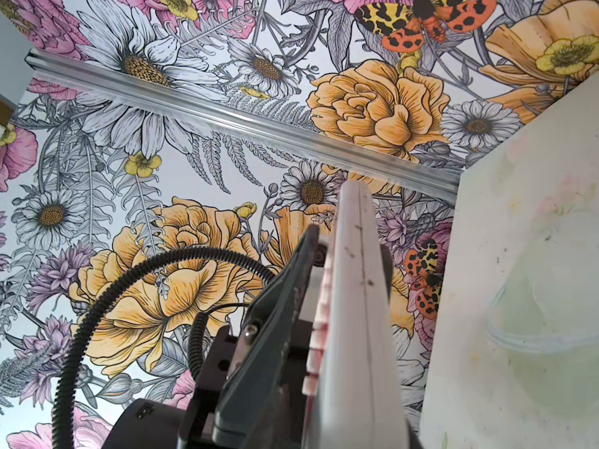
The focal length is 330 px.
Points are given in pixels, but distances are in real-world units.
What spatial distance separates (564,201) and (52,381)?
849mm

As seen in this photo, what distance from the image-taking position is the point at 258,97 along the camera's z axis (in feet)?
2.098

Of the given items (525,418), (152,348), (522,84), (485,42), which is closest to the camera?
(525,418)

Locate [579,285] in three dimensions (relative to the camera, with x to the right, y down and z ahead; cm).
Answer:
(28.4, 5.8, 30.4)

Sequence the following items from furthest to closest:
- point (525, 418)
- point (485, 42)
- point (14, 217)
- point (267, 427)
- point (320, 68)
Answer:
point (14, 217)
point (320, 68)
point (485, 42)
point (525, 418)
point (267, 427)

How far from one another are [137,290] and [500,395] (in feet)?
2.057

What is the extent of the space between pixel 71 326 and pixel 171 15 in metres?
0.542

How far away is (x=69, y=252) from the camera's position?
0.677 m

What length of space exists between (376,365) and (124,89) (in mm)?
819

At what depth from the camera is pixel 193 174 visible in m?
0.710

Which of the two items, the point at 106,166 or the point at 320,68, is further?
the point at 106,166

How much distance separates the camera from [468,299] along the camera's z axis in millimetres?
512

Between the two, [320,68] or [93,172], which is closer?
[320,68]

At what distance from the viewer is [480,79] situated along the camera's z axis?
16.49 inches

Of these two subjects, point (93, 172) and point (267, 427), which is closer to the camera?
point (267, 427)

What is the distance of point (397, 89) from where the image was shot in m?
0.492

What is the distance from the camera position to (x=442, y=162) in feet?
2.129

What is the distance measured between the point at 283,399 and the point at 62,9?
2.405 feet

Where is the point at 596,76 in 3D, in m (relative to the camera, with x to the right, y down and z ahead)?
(0.346, -0.161, 0.343)

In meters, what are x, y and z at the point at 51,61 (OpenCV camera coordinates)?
(-0.513, -0.321, 0.731)

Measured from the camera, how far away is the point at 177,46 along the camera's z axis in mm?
577

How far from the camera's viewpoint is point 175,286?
66.3cm

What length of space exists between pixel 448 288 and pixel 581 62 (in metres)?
0.382
